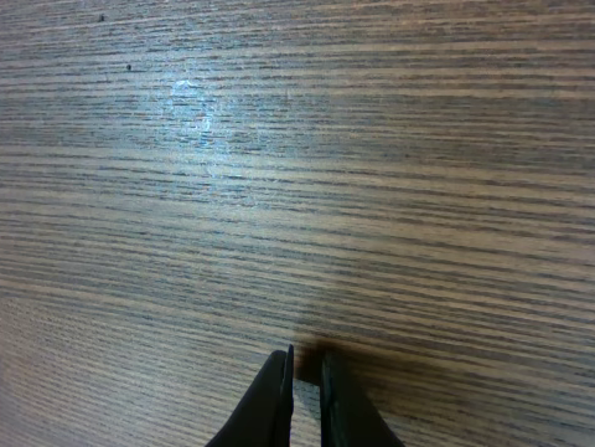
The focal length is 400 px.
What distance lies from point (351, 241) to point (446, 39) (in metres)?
0.05

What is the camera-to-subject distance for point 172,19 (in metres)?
0.10

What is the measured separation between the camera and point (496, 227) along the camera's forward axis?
0.08 meters

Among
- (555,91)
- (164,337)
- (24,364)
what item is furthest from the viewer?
(24,364)

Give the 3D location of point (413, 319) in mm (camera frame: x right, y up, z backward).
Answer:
(26, -21, -89)

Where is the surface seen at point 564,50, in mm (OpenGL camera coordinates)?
(49, 32, -72)

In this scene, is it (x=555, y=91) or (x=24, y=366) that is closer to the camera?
(x=555, y=91)

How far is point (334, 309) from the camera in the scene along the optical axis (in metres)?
0.10

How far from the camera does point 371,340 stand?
0.09 metres

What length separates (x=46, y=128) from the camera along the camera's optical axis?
117 mm

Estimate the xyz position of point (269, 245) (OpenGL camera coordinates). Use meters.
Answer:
(-0.007, -0.005, -0.098)

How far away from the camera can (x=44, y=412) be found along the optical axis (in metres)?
0.14

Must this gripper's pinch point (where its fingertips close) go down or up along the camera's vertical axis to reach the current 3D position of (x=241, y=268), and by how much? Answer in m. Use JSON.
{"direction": "up", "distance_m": 0.023}

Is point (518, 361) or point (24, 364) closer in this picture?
point (518, 361)

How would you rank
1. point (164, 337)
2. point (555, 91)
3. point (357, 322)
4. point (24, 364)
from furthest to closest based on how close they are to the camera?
point (24, 364) > point (164, 337) > point (357, 322) > point (555, 91)

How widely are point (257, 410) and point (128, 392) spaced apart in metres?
0.07

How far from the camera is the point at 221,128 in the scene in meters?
0.10

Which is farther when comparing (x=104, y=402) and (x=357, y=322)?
(x=104, y=402)

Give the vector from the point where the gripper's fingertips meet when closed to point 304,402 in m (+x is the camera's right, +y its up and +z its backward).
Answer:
(0.000, -0.011, -0.007)

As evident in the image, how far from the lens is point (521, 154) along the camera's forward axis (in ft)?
0.25

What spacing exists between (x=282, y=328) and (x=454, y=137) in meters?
0.06

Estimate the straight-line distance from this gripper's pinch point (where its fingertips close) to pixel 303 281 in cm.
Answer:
2.1

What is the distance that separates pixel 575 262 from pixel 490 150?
27 millimetres

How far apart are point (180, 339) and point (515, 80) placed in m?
0.10

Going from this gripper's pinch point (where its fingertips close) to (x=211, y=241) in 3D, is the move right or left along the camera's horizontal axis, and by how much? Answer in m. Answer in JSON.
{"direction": "left", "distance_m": 0.024}

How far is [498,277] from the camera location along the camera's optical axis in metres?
0.08

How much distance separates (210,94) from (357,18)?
39 millimetres
